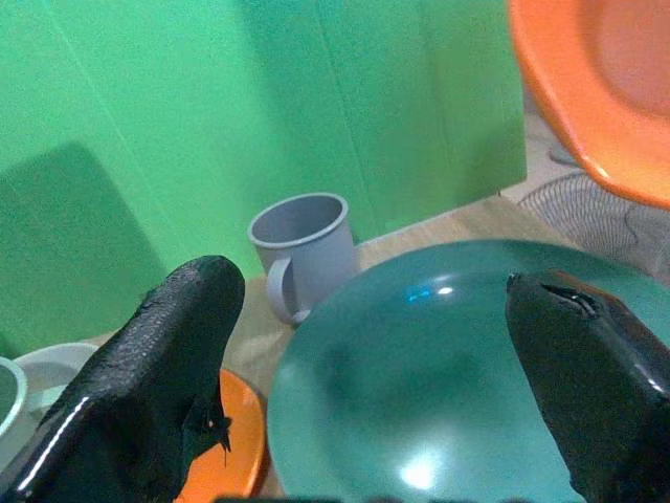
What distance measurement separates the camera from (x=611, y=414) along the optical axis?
0.07 metres

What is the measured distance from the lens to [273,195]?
0.40 meters

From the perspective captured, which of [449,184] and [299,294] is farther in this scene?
[449,184]

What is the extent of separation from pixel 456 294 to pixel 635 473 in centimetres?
23.9

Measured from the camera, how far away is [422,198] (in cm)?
43.0

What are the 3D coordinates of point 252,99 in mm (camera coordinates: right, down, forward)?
(-72, -126, 353)

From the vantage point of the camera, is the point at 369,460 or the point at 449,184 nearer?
the point at 369,460

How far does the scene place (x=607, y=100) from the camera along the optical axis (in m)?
0.20

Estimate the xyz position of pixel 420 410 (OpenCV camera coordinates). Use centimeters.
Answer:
(4.8, 9.4, 25.1)

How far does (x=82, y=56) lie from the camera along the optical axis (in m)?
0.32

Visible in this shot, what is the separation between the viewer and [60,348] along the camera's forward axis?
305 mm

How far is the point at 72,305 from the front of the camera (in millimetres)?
410

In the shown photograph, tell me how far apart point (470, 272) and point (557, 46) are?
0.15 m

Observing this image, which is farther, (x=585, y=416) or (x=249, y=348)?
(x=249, y=348)

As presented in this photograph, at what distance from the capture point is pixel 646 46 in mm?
204

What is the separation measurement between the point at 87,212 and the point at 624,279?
41.1cm

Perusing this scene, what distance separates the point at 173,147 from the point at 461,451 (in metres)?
0.31

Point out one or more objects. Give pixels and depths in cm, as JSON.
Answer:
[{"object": "teal plate", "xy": [439, 389], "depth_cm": 25.7}]
